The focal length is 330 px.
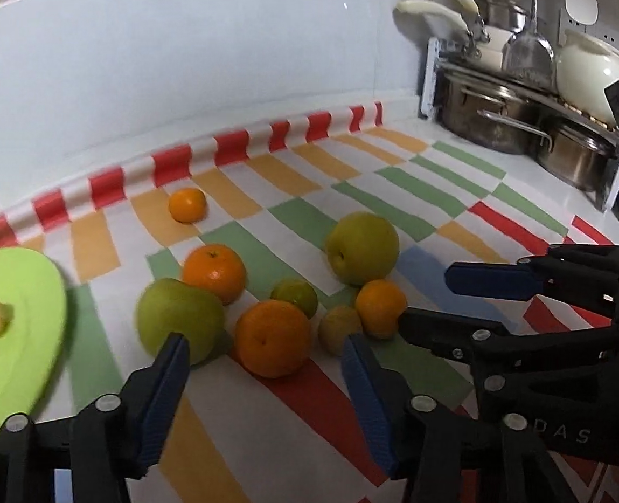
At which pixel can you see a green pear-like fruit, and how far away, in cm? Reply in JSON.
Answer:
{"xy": [180, 312], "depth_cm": 15.3}

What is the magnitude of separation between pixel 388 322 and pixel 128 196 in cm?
28.5

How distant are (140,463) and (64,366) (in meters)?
0.149

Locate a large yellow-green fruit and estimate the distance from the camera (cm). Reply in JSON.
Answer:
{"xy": [361, 248], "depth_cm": 20.7}

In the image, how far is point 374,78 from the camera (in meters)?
0.494

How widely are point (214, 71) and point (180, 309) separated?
0.292 meters

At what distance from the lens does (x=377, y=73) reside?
49.1cm

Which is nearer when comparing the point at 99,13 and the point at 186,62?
the point at 99,13

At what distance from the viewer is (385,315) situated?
183mm

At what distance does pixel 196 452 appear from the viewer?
13.2 cm

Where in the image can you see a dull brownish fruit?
(339, 328)

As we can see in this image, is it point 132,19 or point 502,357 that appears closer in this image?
point 502,357

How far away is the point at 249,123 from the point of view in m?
0.378

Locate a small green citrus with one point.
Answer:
(294, 297)

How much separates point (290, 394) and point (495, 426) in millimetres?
116

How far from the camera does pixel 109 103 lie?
26.4 centimetres

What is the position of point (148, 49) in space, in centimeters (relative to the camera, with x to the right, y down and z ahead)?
(-15.6, -20.7, 26.1)

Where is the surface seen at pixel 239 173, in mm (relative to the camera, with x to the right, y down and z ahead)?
(-77, -88, 357)

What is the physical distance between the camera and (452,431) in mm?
66

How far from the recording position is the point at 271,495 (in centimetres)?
12.0
